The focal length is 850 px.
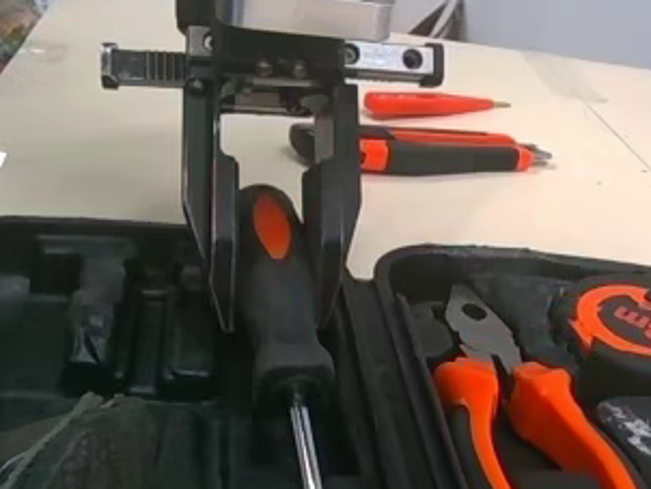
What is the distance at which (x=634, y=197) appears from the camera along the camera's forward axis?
47.3 centimetres

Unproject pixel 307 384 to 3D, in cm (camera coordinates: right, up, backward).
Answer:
(-0.5, -3.8, -22.6)

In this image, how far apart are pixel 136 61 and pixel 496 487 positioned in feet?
0.552

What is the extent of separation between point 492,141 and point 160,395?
297mm

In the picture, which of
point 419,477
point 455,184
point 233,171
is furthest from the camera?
point 455,184

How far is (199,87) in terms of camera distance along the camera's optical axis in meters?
0.257

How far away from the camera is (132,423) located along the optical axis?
9.5 centimetres

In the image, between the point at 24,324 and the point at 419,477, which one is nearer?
the point at 419,477

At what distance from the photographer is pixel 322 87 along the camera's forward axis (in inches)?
10.53

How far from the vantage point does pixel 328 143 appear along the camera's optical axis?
0.271m

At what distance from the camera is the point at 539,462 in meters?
0.239

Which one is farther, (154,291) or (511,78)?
(511,78)

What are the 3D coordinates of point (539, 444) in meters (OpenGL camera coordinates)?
(0.063, -0.059, -0.242)

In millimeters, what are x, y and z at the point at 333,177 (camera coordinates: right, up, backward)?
(3, 20, -267)

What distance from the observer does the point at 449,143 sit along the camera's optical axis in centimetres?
47.7

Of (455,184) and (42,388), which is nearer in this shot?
(42,388)

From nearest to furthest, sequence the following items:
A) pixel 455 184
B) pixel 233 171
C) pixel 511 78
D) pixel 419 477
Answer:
pixel 419 477 → pixel 233 171 → pixel 455 184 → pixel 511 78

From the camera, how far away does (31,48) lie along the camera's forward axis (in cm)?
55.7

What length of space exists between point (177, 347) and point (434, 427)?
8.4 centimetres

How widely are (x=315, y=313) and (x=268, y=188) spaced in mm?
57

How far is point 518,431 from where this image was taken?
24.9cm

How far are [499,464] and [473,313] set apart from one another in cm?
8.8
